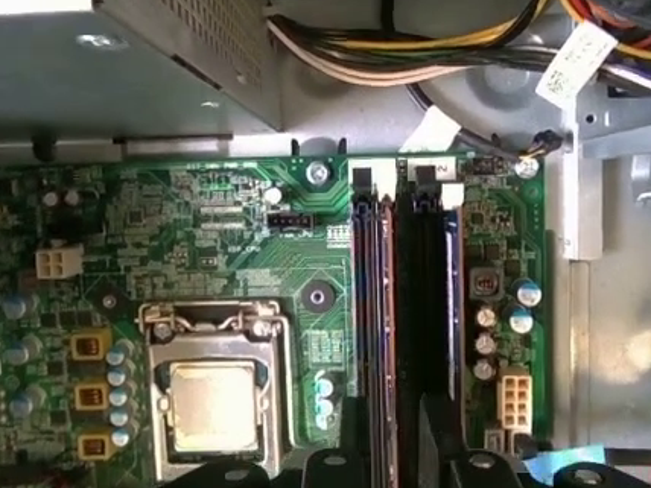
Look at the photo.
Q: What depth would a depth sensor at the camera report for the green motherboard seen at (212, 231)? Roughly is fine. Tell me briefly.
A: Maybe 214 mm.
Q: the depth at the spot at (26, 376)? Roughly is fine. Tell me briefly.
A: About 223 mm from the camera.
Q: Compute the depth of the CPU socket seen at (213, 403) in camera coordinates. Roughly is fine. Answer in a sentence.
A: I'd say 215 mm.
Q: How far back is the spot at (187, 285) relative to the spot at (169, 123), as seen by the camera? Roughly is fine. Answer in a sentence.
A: The gap is 32 mm.
